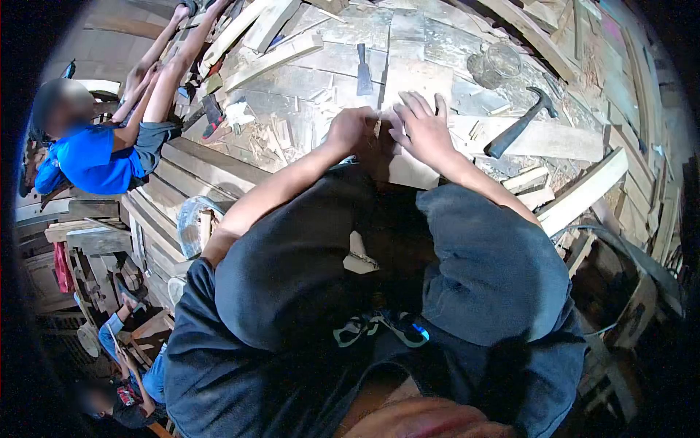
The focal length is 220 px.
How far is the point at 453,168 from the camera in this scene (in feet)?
1.142

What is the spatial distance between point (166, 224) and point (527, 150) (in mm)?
1425

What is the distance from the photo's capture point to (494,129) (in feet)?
1.669

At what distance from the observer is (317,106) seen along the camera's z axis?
0.604 metres

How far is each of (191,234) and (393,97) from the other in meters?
0.639

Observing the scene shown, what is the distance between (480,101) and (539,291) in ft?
1.894

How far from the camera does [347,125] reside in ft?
1.212

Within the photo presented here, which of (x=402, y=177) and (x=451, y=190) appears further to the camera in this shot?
(x=402, y=177)

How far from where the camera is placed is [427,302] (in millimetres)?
249

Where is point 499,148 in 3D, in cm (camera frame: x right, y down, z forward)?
(37.0, -17.5, 48.1)

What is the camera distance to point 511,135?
1.560 ft

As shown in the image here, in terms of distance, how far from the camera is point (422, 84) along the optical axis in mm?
391

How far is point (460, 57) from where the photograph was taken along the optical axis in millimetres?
486

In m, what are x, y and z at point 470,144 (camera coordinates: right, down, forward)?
(0.308, -0.193, 0.536)

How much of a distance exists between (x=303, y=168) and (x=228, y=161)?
0.513 metres

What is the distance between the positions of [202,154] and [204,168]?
3.51 inches

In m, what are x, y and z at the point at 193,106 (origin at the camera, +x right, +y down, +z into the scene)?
(-0.734, -0.484, 0.705)

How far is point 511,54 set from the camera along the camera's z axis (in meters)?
0.438

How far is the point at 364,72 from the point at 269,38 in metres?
0.398
